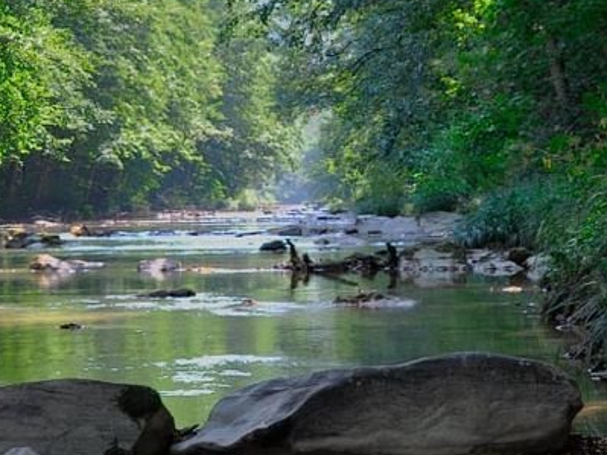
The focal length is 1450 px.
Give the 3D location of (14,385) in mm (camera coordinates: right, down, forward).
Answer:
(-1387, 769, 6908)

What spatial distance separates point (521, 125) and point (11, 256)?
1316 centimetres

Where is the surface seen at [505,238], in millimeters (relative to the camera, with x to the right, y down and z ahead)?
(3080, 158, 23861)

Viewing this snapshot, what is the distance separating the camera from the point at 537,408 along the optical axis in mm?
6652

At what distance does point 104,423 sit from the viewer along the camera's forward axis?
264 inches

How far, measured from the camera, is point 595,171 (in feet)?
46.5

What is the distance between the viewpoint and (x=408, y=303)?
1562 centimetres

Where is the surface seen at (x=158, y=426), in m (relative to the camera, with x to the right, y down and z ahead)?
(-0.67, 0.93, 6.78)

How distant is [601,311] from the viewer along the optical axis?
10483 millimetres

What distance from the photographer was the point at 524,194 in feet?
71.9

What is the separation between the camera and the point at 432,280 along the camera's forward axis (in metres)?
19.4

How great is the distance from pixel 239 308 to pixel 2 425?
8.89m

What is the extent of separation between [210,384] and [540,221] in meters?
10.0

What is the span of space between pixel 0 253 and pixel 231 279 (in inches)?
416

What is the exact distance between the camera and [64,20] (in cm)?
4639

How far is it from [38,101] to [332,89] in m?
8.86

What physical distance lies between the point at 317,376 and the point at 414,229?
28687 millimetres

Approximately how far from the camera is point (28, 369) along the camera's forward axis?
10.1m
